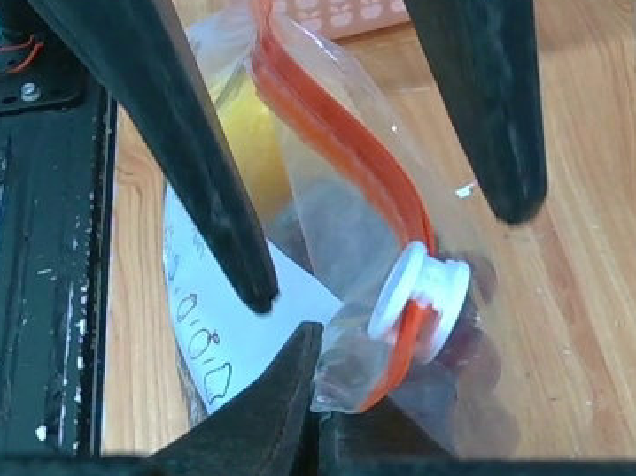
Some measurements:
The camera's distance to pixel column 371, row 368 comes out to 11.3 centimetres.
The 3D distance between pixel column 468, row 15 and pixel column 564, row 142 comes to 38.4 centimetres.
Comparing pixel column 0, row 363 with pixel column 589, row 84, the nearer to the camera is pixel column 0, row 363.
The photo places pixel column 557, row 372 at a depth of 35.9 centimetres.
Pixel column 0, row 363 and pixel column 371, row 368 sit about 35.3 centimetres from each other.
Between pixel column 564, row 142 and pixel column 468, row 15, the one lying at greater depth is pixel column 564, row 142.
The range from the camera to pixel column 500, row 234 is 41.0 centimetres.
